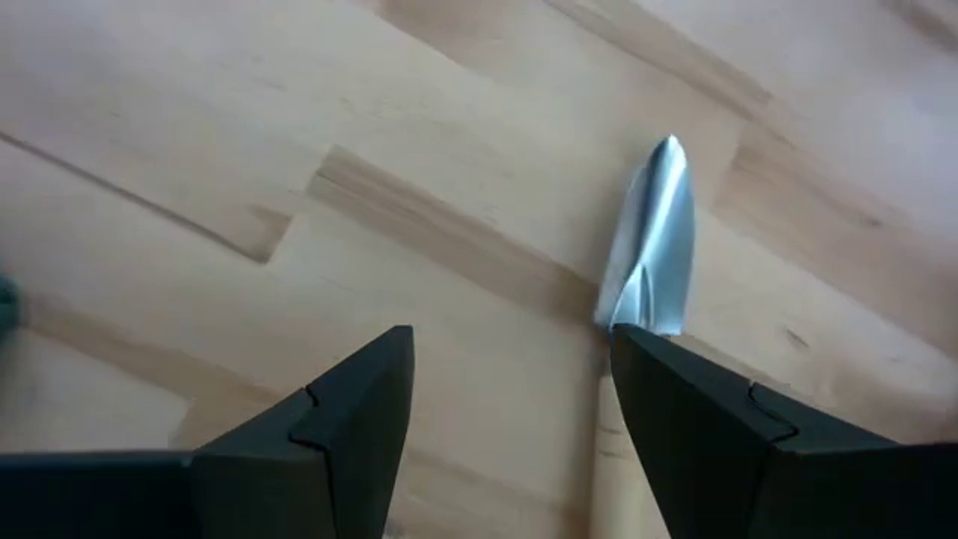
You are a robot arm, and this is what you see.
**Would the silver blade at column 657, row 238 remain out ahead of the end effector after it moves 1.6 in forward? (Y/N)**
Y

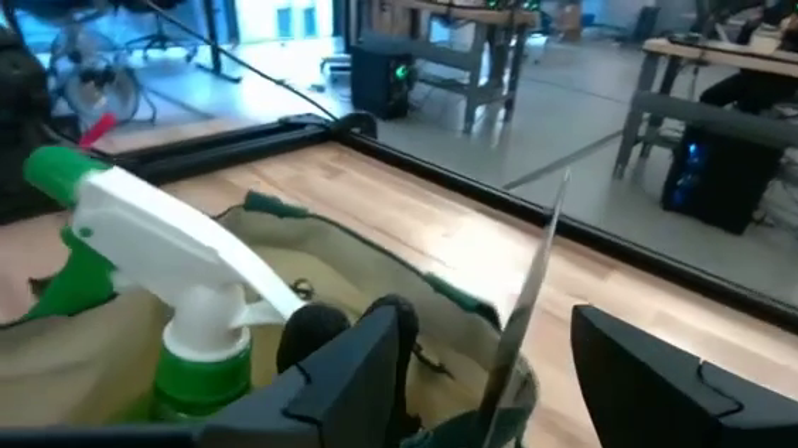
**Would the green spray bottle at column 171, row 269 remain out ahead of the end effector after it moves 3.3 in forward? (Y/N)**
N

